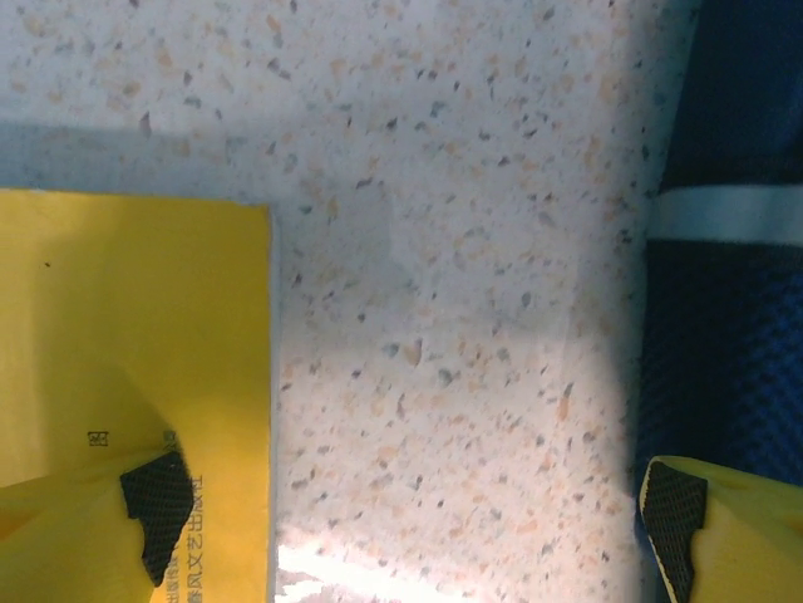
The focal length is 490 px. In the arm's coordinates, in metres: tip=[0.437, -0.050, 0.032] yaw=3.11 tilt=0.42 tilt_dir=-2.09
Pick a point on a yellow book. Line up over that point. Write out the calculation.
Yellow book: pixel (126, 352)
Going straight down, the gripper lands at: (390, 438)
Offset right in the picture ~ -0.050 m
Offset up in the picture ~ 0.025 m
Picture right, in the arm's axes = (cos(yaw), sin(yaw)) = (cos(3.11), sin(3.11)) = (-1.000, 0.032)
Picture up, in the arm's axes = (-sin(yaw), cos(yaw)) = (-0.032, -1.000)
Move = offset right * picture right + offset up * picture up = -0.050 * (-1.000, 0.032) + 0.025 * (-0.032, -1.000) = (0.049, -0.027) m
New position = tip + move = (0.437, -0.050) + (0.049, -0.027) = (0.486, -0.077) m
Distance to move = sqrt(0.049**2 + (-0.027)**2) = 0.056 m
Lined up already (within 0.02 m)? 0.056 >= 0.02, so no
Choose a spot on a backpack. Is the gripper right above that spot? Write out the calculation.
Backpack: pixel (734, 338)
Going straight down, the gripper lands at: (390, 438)
Offset right in the picture ~ 0.064 m
Offset up in the picture ~ 0.026 m
Picture right, in the arm's axes = (cos(yaw), sin(yaw)) = (cos(3.11), sin(3.11)) = (-1.000, 0.032)
Picture up, in the arm's axes = (-sin(yaw), cos(yaw)) = (-0.032, -1.000)
Move = offset right * picture right + offset up * picture up = 0.064 * (-1.000, 0.032) + 0.026 * (-0.032, -1.000) = (-0.065, -0.024) m
New position = tip + move = (0.437, -0.050) + (-0.065, -0.024) = (0.372, -0.074) m
Distance to move = sqrt((-0.065)**2 + (-0.024)**2) = 0.069 m
Lined up (within 0.02 m)? 0.069 >= 0.02, so no
